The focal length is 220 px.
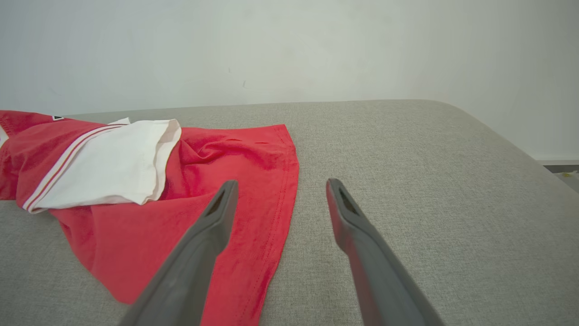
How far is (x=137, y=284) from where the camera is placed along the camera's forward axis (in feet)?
0.546

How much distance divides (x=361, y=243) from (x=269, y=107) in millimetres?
399

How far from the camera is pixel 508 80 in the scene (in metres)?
0.556

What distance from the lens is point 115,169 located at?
0.220 metres

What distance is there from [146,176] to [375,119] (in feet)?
1.109

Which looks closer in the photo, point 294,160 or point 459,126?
point 294,160

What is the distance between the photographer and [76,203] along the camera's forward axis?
0.654 feet

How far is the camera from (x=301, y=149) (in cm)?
29.4

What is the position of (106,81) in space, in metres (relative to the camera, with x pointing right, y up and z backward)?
(-0.526, 0.282, -0.609)

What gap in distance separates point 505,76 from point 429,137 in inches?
18.93

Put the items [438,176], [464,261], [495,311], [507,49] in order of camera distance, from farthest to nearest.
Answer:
[507,49], [438,176], [464,261], [495,311]

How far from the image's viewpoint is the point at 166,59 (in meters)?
0.570

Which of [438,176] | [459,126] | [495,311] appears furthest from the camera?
[459,126]

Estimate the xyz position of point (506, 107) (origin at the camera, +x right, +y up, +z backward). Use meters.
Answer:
(0.613, 0.206, -0.599)

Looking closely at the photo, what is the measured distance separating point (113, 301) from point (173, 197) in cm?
9.6

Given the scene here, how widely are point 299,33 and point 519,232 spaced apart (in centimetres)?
55.6

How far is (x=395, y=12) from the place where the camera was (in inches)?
19.38

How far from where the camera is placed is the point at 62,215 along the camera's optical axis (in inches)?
7.76

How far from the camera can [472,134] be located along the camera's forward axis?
33.2 centimetres

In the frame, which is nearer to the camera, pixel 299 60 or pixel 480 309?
pixel 480 309

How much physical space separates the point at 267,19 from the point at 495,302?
625 millimetres

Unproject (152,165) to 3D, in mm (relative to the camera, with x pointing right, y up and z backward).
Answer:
(-140, 14, -221)
